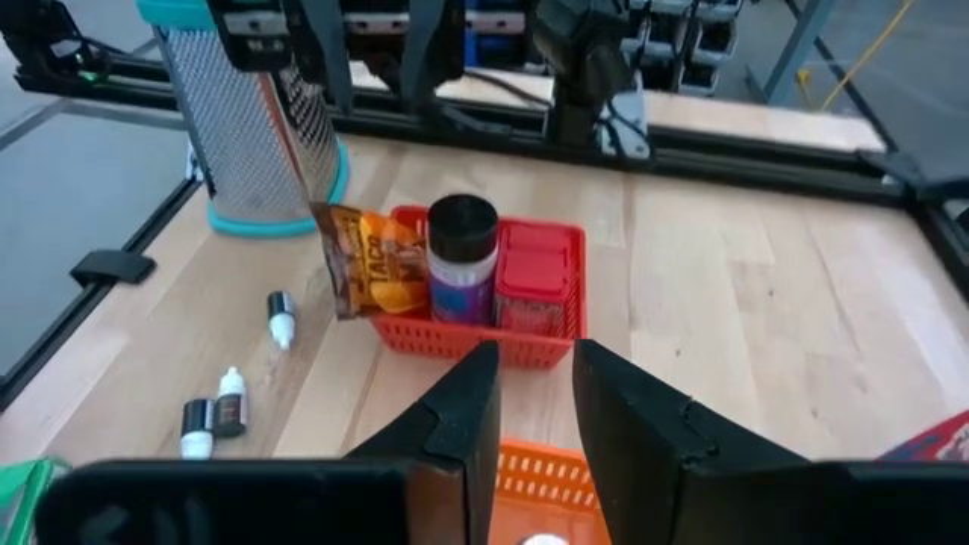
**sideways move needed to align with the dark can located at (461, 253)? Round it. Reply in plain English.**
Roughly 3 cm to the left for the dark can located at (461, 253).

**How far from the tips of my gripper is the red carton located at (533, 280)? Round it. Tell me briefly.**
roughly 20 cm

**how far ahead of the gripper tips is the dark can located at (461, 253) along its axis
Round it. Tell me briefly.**
19 cm.

**I need to line up with the brown packet located at (361, 261). How far sideways? Round it. Tell me briefly.**
Probably 9 cm to the left.

**How far forward along the gripper's pointing direction does the brown packet located at (361, 261) sit relative to the gripper's fingertips? Round it. Tell me briefly.**
It's 20 cm.

